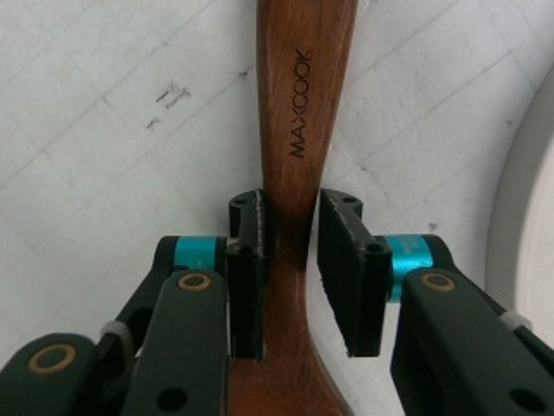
### In terms of distance from the camera, does the smooth brown wooden spoon at (302, 113) exceed the spot at pixel (348, 148)?
[1] No [2] Yes
[1]

### Does the spot at pixel (482, 188) lie beyond 20 centimeters of the camera?
[1] No [2] Yes
[1]

### Taking depth into account, what's the distance between the smooth brown wooden spoon at (302, 113) and the spot at pixel (71, 65)?
[1] 6.4 centimeters [2] 11.4 centimeters [3] 20.2 centimeters
[1]

### I'd like the distance from the camera to the spot at pixel (518, 165).
[1] 3.6 centimeters [2] 10.4 centimeters [3] 6.2 centimeters
[2]

### Range to the spot at pixel (366, 212)?
[1] 2.7 centimeters [2] 5.4 centimeters [3] 10.7 centimeters
[3]

### How far does the camera sit from the spot at pixel (283, 227)?
[1] 20.4 centimeters [2] 9.2 centimeters [3] 13.7 centimeters
[2]

